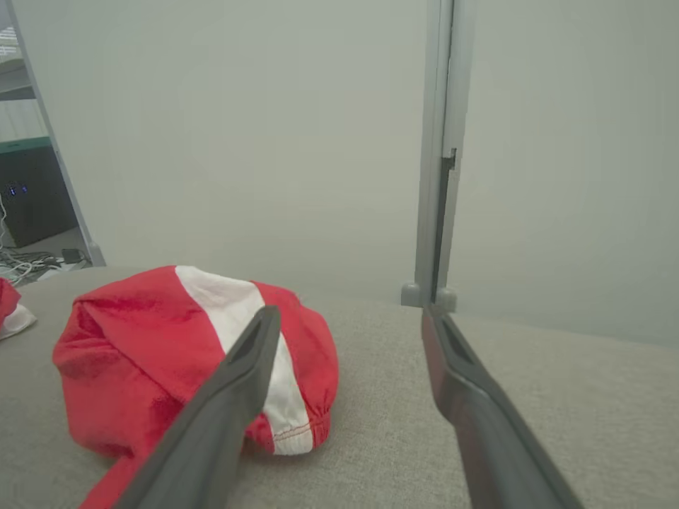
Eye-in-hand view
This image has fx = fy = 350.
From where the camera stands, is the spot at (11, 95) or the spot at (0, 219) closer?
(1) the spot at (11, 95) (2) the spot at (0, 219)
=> (1) the spot at (11, 95)
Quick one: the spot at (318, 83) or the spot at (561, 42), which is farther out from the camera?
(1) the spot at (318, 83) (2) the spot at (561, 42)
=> (1) the spot at (318, 83)
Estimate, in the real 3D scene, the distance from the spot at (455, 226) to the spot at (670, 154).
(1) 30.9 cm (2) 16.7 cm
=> (1) 30.9 cm
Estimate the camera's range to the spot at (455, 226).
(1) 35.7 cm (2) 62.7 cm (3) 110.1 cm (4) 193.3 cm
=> (2) 62.7 cm
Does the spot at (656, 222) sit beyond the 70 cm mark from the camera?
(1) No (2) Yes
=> (1) No
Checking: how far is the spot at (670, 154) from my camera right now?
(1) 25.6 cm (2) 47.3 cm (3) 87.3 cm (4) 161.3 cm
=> (2) 47.3 cm
